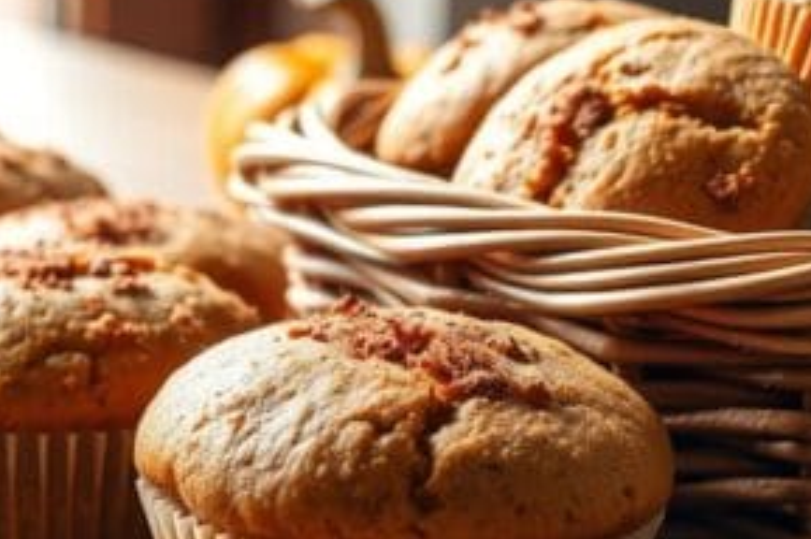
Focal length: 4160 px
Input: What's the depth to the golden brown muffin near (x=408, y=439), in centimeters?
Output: approx. 57.6 centimeters
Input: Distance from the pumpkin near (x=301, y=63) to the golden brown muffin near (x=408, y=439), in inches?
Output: approx. 14.6 inches
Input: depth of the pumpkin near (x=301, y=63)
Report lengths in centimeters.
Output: approx. 93.9 centimeters
